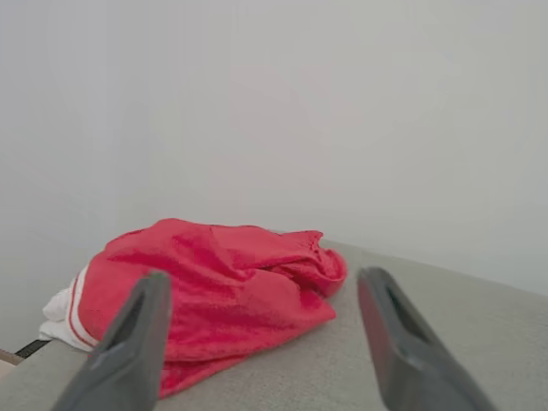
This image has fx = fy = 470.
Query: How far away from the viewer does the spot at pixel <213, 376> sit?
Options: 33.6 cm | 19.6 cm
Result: 33.6 cm
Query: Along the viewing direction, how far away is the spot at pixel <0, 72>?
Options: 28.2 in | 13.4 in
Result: 28.2 in
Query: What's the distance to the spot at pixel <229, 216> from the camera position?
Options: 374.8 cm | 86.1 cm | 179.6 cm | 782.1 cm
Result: 86.1 cm
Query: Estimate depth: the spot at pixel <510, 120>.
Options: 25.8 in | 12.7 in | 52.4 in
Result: 25.8 in
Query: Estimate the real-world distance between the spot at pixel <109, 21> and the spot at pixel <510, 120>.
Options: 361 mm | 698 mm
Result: 698 mm
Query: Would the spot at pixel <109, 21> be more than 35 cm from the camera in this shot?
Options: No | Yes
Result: Yes
